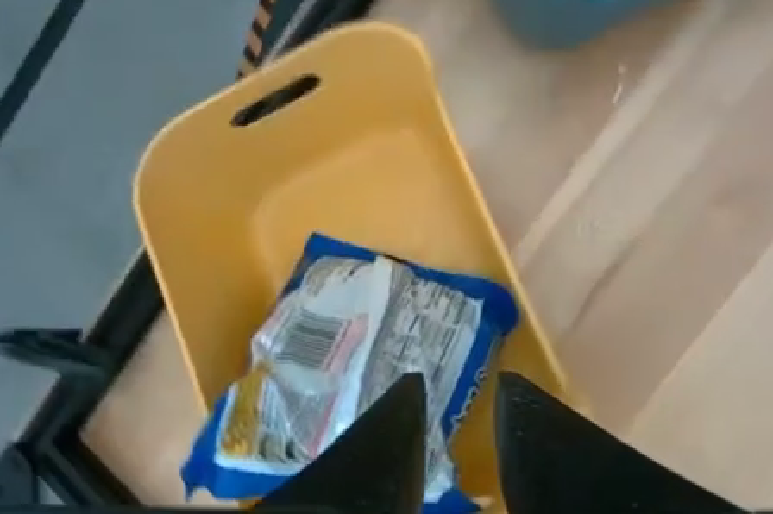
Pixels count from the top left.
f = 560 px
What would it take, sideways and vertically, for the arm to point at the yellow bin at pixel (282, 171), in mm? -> 76 to the left; 16 up
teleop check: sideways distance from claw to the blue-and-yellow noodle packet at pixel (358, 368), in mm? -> 29 to the left
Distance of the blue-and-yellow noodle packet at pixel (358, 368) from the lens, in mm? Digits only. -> 215
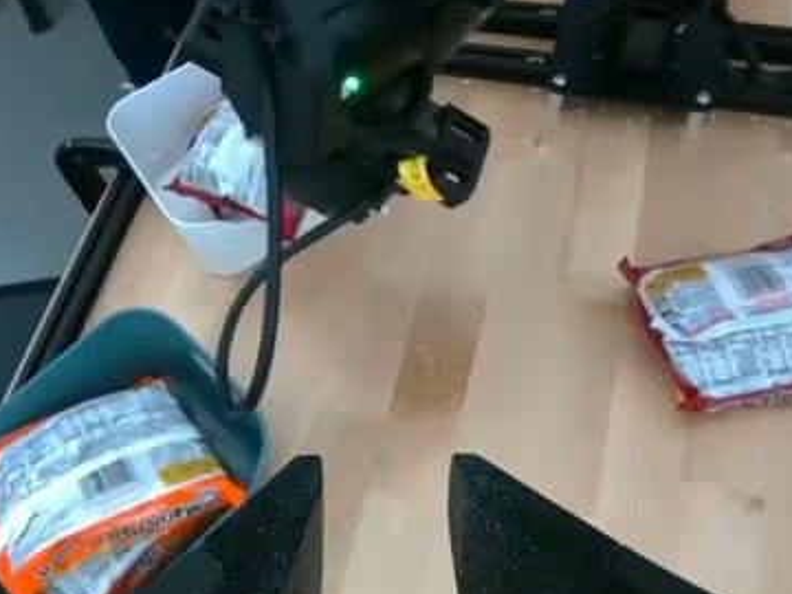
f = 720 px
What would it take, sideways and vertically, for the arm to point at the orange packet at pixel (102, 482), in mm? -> 129 to the left; 143 down
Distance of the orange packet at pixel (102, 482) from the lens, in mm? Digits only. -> 390
